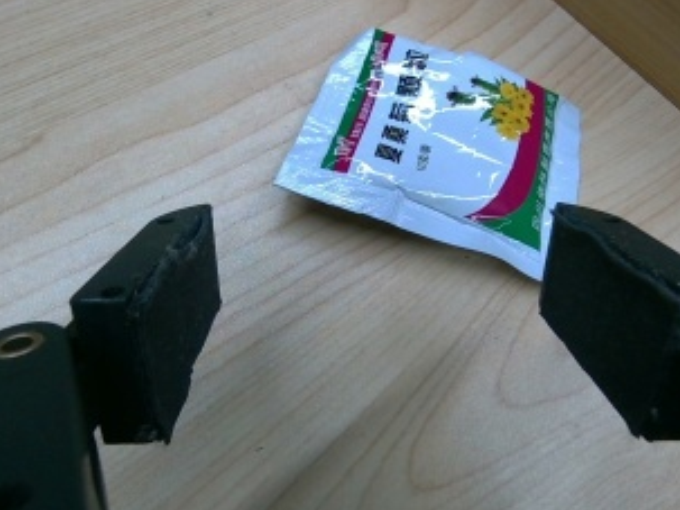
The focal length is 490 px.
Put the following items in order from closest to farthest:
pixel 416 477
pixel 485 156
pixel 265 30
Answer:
pixel 416 477 < pixel 485 156 < pixel 265 30

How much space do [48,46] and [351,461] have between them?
149mm

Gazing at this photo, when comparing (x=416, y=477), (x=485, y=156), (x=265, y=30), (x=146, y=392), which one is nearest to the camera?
(x=146, y=392)

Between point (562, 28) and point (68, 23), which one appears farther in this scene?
point (562, 28)

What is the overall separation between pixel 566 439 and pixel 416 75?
0.107 m

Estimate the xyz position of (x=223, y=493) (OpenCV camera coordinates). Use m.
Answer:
(-0.025, 0.051, 0.106)

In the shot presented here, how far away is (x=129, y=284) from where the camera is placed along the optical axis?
0.072m

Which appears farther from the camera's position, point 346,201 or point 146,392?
point 346,201

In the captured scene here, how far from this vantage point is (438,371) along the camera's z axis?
12.1cm

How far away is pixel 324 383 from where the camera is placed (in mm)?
117

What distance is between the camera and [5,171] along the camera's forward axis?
0.131m

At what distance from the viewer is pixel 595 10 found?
0.552 ft

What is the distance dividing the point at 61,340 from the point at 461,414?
88mm

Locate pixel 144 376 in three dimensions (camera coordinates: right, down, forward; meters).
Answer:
(-0.028, 0.018, 0.071)

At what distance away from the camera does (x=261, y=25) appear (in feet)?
0.527

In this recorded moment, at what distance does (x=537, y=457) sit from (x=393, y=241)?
0.064 m

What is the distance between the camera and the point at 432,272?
0.430 feet

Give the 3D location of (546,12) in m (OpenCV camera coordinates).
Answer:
(0.076, -0.090, 0.177)

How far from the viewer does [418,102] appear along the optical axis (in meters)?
0.142

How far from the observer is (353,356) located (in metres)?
0.120

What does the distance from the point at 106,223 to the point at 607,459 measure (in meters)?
0.138

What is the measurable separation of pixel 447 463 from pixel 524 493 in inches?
0.73

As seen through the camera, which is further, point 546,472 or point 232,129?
point 232,129
